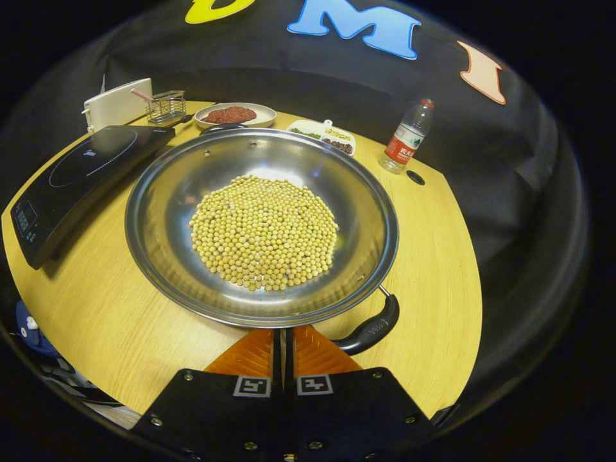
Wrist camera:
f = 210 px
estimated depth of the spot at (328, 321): 7 inches
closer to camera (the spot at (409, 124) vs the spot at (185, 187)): the spot at (185, 187)
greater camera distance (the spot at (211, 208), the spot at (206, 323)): the spot at (211, 208)
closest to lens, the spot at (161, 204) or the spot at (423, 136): the spot at (161, 204)
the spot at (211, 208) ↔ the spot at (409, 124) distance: 16 inches
